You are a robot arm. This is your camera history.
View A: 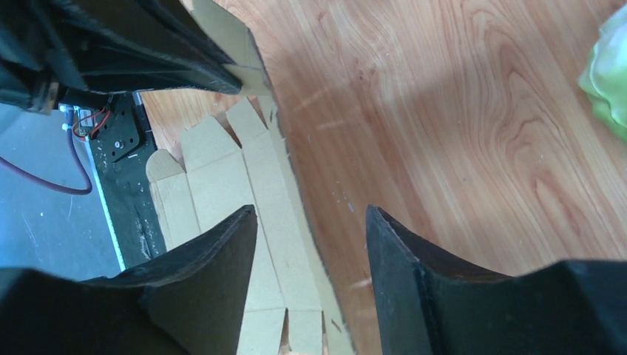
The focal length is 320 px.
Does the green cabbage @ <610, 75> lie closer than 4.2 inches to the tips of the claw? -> No.
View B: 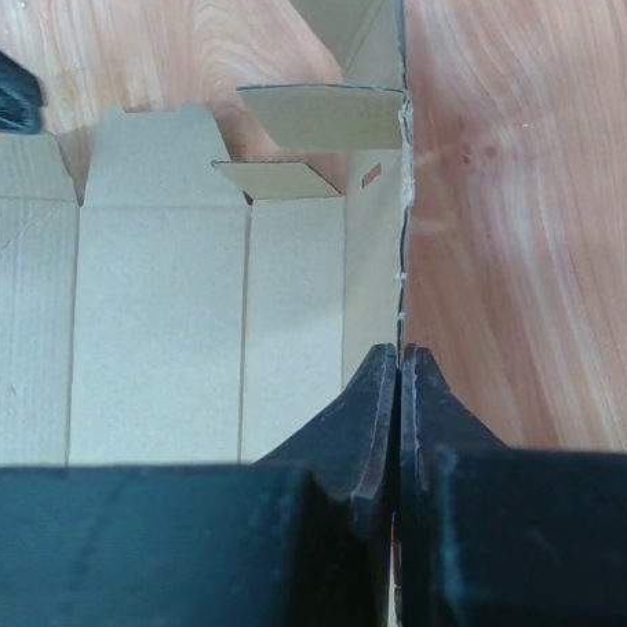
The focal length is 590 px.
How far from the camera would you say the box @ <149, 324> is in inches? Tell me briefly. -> Close to 11.3 inches.
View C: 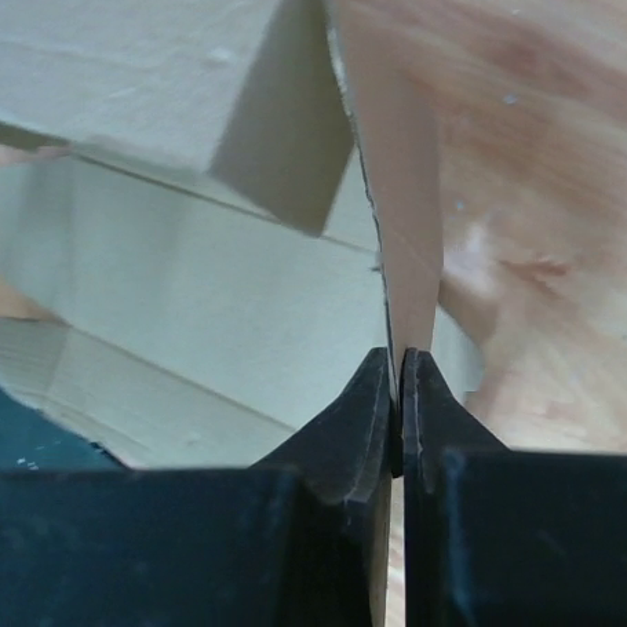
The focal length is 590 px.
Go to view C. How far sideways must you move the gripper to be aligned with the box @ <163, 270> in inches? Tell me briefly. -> Just about 4.0 inches to the left.
